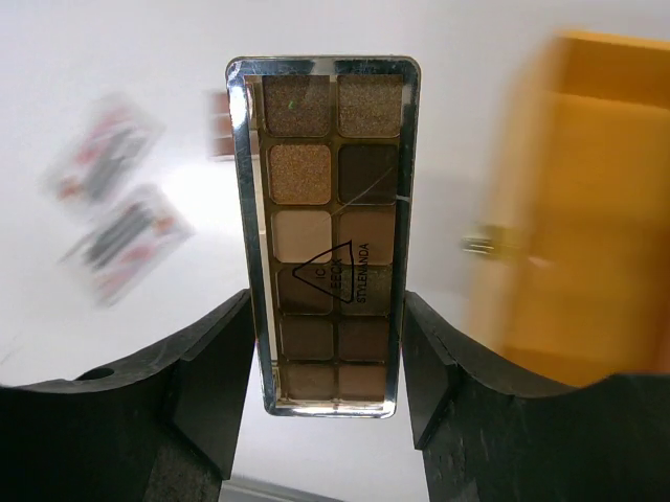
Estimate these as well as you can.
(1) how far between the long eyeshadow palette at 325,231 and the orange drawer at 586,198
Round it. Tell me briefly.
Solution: roughly 0.25 meters
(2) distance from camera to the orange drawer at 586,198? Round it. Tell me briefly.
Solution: The depth is 0.30 meters.
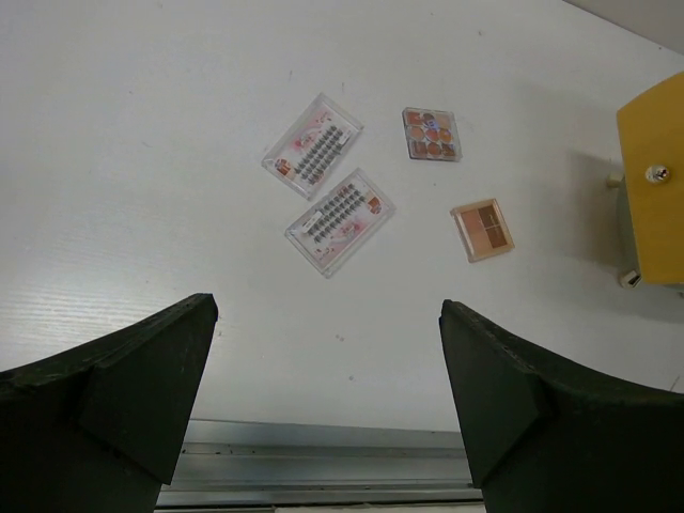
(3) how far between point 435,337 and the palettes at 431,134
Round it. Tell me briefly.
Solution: roughly 0.25 meters
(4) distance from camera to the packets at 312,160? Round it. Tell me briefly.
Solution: The depth is 0.46 meters.
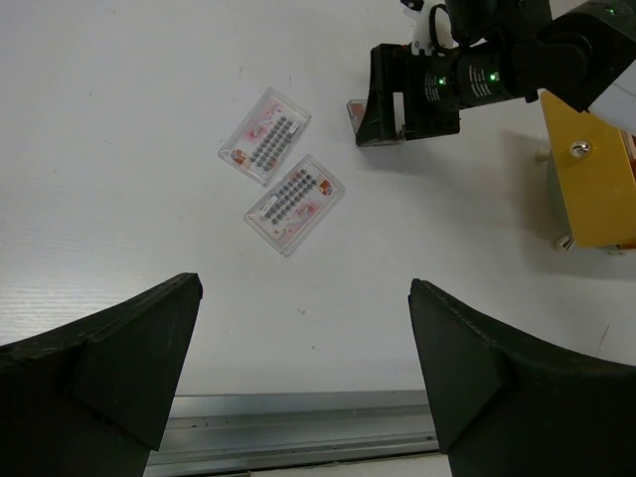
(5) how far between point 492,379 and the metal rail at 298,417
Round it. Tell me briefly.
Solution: roughly 0.36 meters
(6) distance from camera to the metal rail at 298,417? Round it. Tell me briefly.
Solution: The depth is 0.40 meters.
